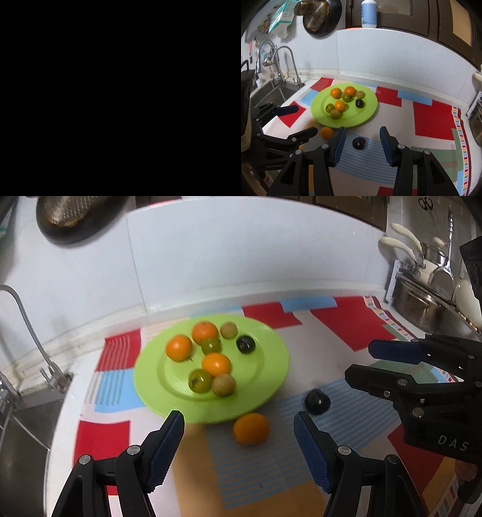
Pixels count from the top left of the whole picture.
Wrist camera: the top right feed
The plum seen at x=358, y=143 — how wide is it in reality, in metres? 0.028
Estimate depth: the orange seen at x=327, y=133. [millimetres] 192
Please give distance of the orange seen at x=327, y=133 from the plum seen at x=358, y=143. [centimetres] 7.6
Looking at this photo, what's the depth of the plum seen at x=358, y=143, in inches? 7.0
